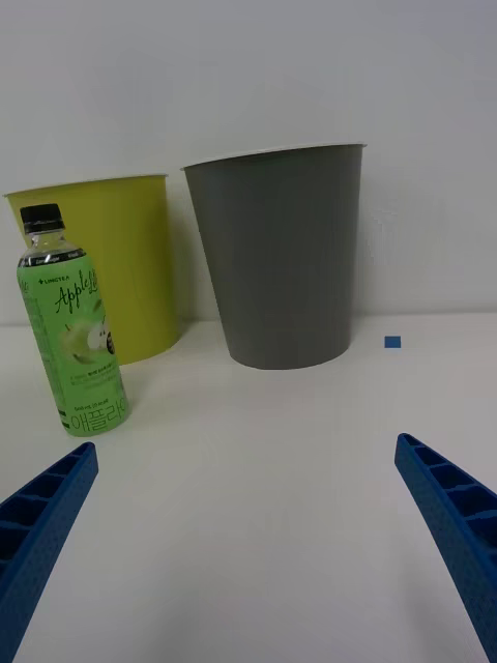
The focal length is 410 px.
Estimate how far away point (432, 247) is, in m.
0.551
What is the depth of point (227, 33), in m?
0.508
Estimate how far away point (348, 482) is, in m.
0.283
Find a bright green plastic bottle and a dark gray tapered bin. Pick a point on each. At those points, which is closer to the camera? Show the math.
Bright green plastic bottle: at (66, 312), depth ≈ 33.8 cm
Dark gray tapered bin: at (280, 250), depth ≈ 40.8 cm
Comparison: 33.8 < 40.8
Closer to the camera: bright green plastic bottle
